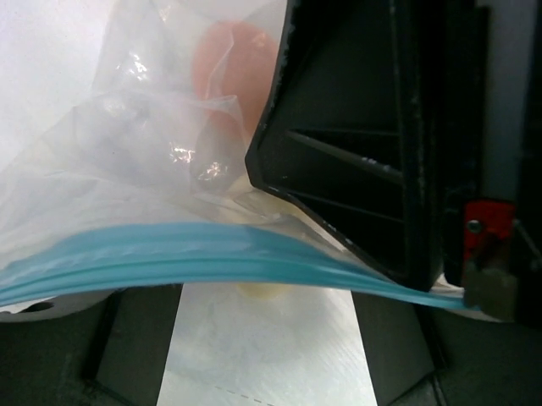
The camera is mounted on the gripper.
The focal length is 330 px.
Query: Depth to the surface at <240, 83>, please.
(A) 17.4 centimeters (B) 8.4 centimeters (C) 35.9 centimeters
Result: A
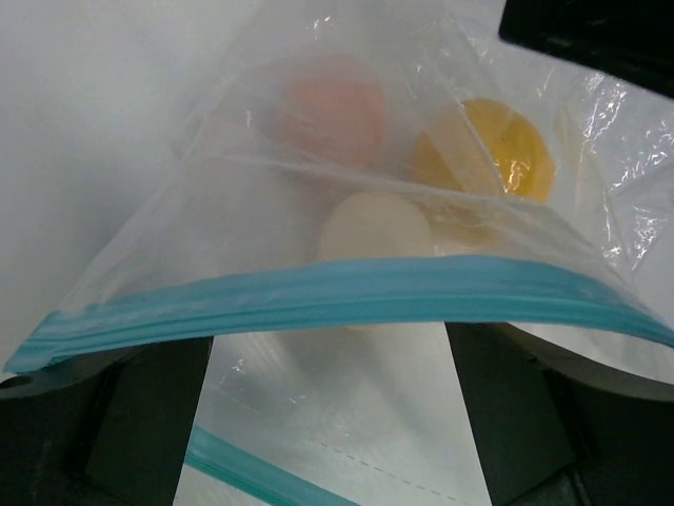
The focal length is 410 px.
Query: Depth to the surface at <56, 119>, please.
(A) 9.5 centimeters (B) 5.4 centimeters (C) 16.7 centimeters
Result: C
